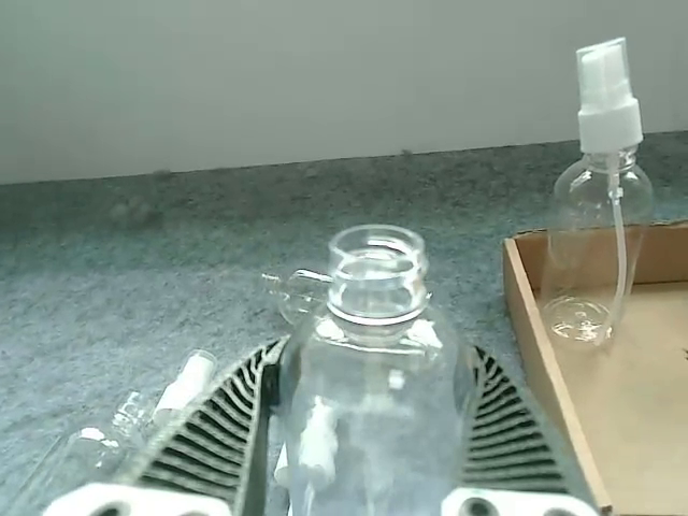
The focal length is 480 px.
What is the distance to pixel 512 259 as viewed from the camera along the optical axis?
0.260 m

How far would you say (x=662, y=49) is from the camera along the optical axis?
1.262ft

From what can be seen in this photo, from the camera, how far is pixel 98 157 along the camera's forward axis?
0.502 m

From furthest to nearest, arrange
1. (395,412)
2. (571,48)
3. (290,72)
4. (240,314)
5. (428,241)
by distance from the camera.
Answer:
(290,72), (571,48), (428,241), (240,314), (395,412)

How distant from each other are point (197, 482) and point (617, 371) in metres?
0.226

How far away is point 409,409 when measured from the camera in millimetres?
110

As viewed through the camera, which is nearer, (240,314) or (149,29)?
(240,314)

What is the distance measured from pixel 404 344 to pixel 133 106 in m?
0.448

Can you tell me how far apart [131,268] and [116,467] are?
0.177 meters

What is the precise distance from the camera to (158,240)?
0.403 metres

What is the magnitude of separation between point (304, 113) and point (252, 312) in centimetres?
21.8

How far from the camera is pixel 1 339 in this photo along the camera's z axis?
329 millimetres

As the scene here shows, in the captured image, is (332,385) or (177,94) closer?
(332,385)

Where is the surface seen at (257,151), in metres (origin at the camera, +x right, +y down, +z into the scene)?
(-0.098, -0.107, 0.479)

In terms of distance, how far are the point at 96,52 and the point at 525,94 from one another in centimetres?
38.0

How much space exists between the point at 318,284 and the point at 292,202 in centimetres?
11.9

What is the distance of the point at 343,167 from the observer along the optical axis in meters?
0.460

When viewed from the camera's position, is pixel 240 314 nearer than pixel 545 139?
Yes

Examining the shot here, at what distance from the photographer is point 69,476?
23.6 centimetres

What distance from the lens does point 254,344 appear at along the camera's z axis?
29.2cm

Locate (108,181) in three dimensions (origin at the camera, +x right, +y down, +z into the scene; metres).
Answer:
(-0.258, -0.081, 0.506)

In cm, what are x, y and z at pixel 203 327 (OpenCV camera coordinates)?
(-9.8, 4.4, 31.0)

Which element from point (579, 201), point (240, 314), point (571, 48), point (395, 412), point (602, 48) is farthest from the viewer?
point (571, 48)
